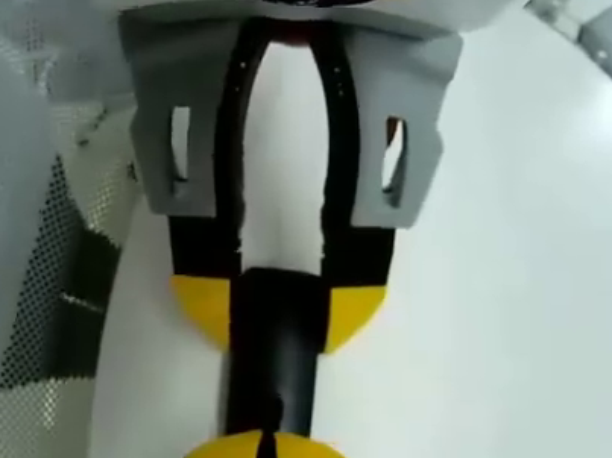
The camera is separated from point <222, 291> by 113 millimetres.
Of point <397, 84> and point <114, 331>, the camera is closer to point <397, 84>.
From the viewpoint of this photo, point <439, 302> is 163 millimetres away.
